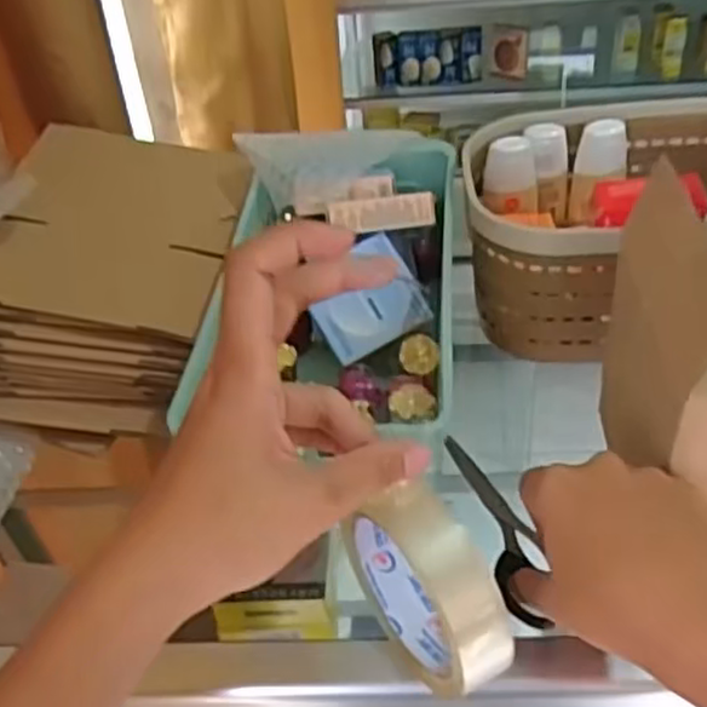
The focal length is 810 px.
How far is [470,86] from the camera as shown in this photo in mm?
1832

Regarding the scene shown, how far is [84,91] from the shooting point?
27.94 inches

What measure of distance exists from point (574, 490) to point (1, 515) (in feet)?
1.074

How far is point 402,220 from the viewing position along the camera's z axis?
0.517 m

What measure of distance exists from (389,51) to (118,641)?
66.83 inches

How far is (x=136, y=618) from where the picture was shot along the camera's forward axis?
0.834 feet

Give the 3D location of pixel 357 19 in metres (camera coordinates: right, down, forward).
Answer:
(0.011, -0.760, 2.074)

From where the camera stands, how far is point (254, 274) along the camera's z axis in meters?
0.280

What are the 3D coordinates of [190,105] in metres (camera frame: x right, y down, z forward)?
(-0.206, -0.304, 1.107)

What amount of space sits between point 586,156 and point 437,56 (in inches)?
51.53

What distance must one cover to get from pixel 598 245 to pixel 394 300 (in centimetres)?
12.3

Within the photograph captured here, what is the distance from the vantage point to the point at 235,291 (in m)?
0.281

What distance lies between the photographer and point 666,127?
0.566m

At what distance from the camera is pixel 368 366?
50.3 cm

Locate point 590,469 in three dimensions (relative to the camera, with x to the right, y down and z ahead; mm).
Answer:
(95, 48, 324)

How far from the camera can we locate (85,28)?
700 millimetres
